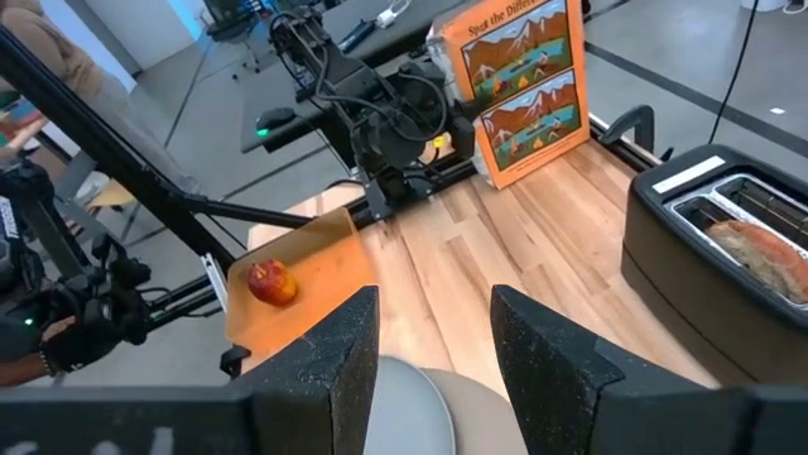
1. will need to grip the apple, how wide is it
About 9.0 centimeters
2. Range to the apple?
About 69.6 centimeters
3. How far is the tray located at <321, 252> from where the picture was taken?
About 80.3 centimeters
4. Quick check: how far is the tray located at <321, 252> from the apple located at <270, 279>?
About 13.3 centimeters
